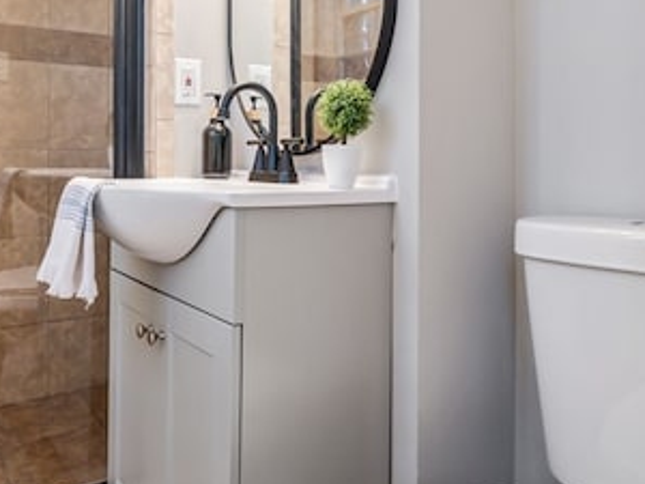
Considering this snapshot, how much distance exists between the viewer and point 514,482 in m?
1.38

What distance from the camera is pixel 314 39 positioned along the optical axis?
142 cm

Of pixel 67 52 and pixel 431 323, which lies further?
pixel 67 52

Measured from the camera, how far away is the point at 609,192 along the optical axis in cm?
114

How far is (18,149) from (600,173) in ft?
4.43

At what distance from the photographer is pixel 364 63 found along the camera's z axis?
123cm

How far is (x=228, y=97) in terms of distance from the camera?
143 centimetres

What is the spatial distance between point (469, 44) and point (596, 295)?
0.52 meters

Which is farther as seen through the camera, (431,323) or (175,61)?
(175,61)

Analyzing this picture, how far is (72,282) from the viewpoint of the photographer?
1220 mm

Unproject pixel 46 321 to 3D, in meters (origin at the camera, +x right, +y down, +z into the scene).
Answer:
(-0.71, 0.20, 1.73)

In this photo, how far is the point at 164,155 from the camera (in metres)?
1.63

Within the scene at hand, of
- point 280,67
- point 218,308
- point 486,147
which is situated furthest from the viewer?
point 280,67

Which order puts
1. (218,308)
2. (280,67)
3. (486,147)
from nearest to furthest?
(218,308), (486,147), (280,67)

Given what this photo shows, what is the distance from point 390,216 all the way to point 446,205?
10cm

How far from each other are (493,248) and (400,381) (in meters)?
0.31

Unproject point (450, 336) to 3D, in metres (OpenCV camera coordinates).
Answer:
(0.23, 0.16, 1.21)

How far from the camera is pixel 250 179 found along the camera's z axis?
55.2 inches

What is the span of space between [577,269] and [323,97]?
0.53 meters

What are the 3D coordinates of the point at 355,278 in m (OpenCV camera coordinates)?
(0.06, 0.06, 1.14)

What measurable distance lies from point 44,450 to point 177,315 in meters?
0.80

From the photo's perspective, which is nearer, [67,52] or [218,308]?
[218,308]

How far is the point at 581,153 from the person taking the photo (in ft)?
3.87
